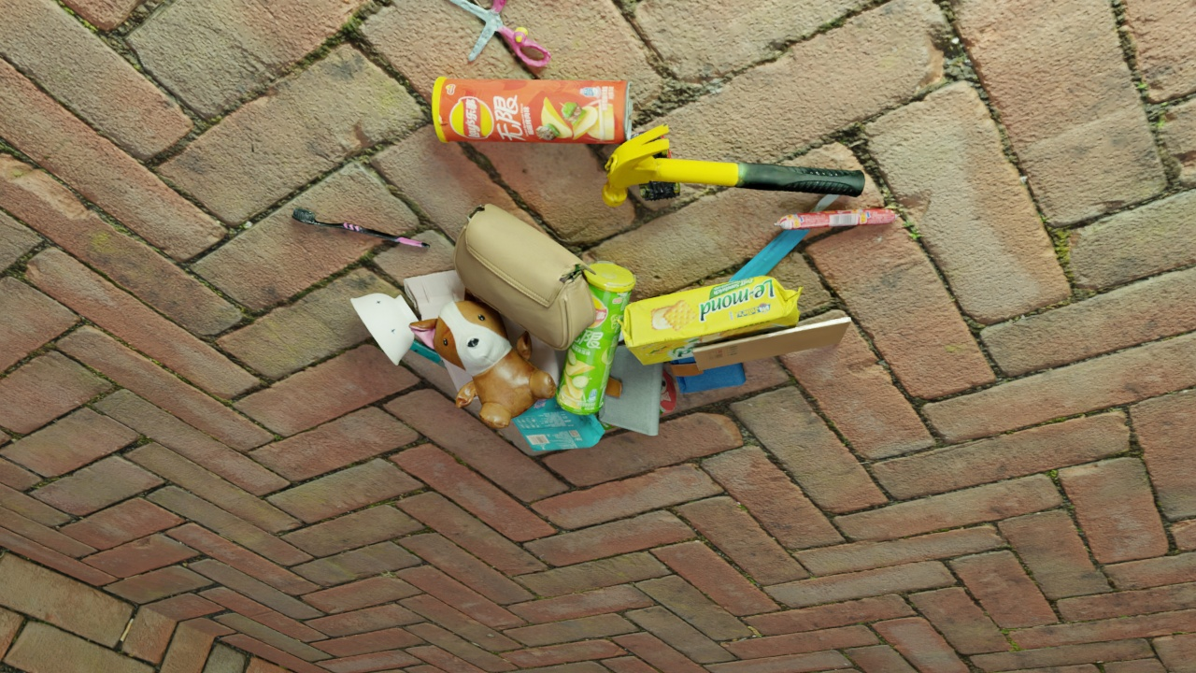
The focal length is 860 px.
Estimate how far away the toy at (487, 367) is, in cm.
118.8
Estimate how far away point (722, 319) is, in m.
1.113
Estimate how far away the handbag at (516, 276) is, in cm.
110.7
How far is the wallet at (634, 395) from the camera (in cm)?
128.9
